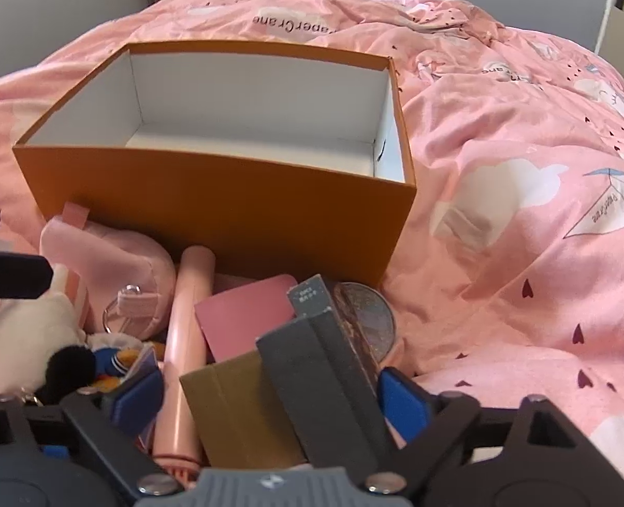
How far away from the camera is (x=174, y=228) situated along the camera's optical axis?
0.903 ft

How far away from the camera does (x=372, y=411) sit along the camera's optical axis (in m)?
0.14

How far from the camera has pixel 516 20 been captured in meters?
1.58

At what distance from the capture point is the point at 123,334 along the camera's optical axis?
23.9cm

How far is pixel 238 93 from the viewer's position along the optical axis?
0.41 meters

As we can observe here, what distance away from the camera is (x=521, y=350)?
8.40 inches

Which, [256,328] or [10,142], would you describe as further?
[10,142]

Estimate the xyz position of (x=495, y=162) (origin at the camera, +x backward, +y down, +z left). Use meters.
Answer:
(-0.367, -0.097, -0.194)

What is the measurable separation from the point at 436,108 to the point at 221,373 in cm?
43.8

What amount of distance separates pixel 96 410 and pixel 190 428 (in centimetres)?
13.1

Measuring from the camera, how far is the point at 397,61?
61.1 cm

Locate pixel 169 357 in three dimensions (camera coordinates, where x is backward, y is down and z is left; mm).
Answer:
(-224, 65, 88)

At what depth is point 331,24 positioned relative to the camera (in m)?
0.71

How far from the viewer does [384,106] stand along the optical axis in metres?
0.38

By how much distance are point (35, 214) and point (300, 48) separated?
0.31 metres

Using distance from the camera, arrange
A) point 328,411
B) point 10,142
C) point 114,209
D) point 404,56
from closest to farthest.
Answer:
point 328,411, point 114,209, point 10,142, point 404,56

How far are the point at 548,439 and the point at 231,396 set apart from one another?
13.2 cm

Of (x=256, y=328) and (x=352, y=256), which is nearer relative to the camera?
(x=256, y=328)

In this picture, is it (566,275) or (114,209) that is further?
(114,209)

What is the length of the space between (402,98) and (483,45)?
57.4cm

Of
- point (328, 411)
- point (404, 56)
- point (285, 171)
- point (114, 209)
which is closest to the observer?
point (328, 411)

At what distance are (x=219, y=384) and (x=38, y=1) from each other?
6.408ft

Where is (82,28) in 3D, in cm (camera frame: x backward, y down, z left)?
(-147.1, -118.2, 112.1)
